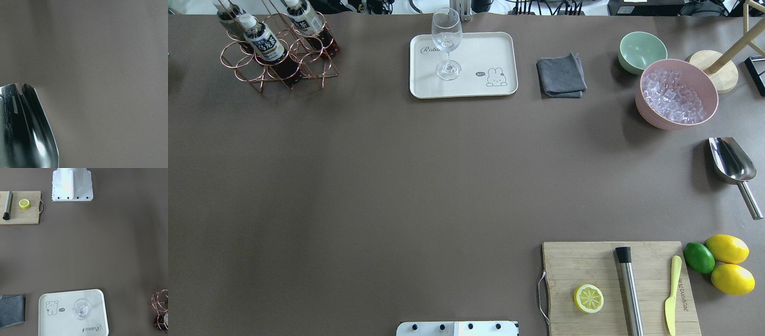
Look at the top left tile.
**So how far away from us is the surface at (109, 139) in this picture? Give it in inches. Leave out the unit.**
13.1

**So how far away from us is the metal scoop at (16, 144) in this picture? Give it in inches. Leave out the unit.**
12.3

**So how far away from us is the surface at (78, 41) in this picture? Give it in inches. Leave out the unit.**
13.1

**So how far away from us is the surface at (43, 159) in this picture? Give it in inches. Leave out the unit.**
12.2

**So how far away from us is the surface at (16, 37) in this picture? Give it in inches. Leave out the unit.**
13.2

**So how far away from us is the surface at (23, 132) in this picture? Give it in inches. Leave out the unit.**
12.4

